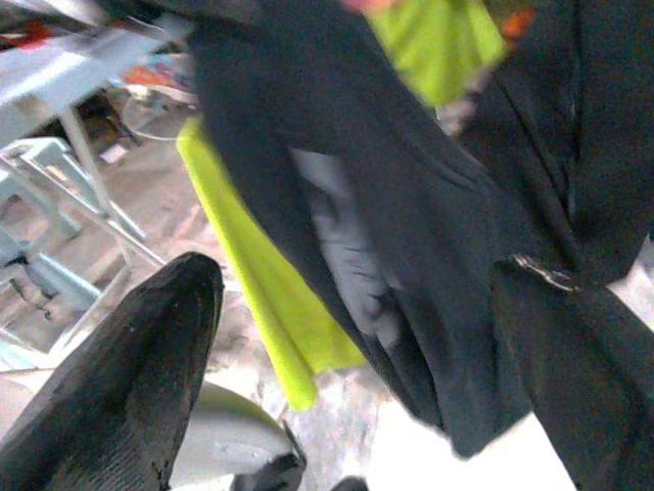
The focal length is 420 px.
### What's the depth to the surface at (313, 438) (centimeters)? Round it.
85 cm.

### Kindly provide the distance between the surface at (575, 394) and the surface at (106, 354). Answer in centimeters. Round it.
8 cm.

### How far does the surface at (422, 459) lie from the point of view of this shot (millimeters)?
772 mm.

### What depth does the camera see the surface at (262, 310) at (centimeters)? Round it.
60 cm.

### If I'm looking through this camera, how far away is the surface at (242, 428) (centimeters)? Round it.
43 cm.

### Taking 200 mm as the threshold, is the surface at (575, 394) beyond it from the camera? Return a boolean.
False

